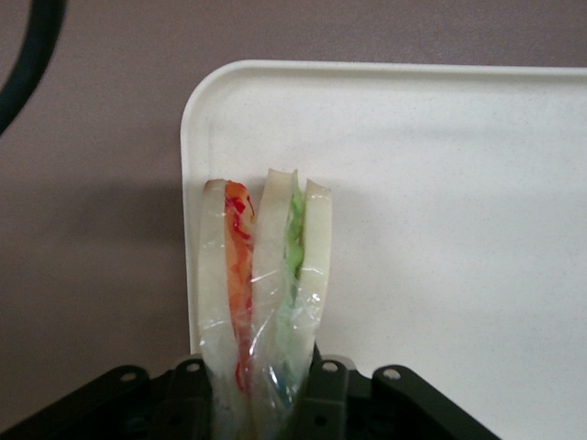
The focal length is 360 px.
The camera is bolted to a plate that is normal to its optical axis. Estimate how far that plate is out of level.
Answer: roughly 11°
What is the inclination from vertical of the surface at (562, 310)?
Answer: roughly 90°
